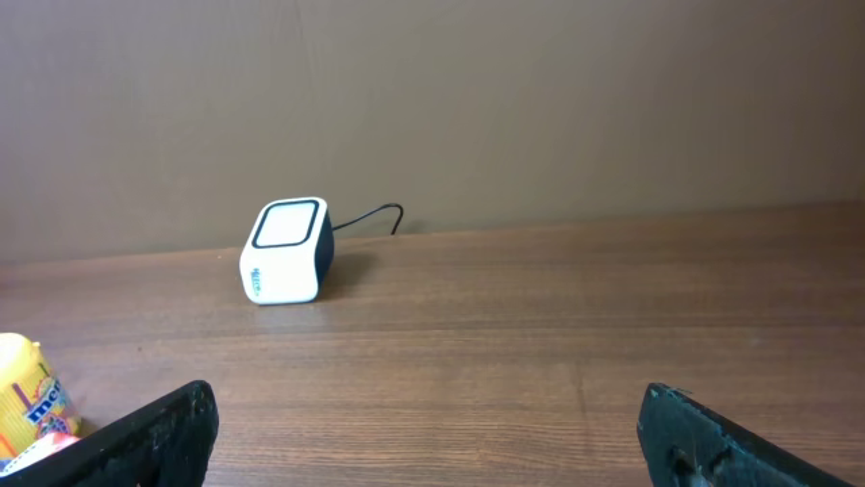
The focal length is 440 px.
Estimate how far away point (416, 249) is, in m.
0.598
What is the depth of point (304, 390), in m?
0.374
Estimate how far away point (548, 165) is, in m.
0.601
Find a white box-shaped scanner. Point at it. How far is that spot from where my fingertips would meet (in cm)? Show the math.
Where the fingertips would meet: pixel (427, 403), depth ~ 9.5 cm
White box-shaped scanner: pixel (287, 257), depth ~ 48.7 cm
Forward = object depth - fingertip depth = 48.7 - 9.5 = 39.2 cm
Right of the fingertips ~ -15.7 cm
Down from the fingertips ~ -1.7 cm
Straight-line distance = sqrt(forward**2 + right**2 + down**2) = sqrt(39.2**2 + (-15.7)**2 + (-1.7)**2) = 42.3 cm
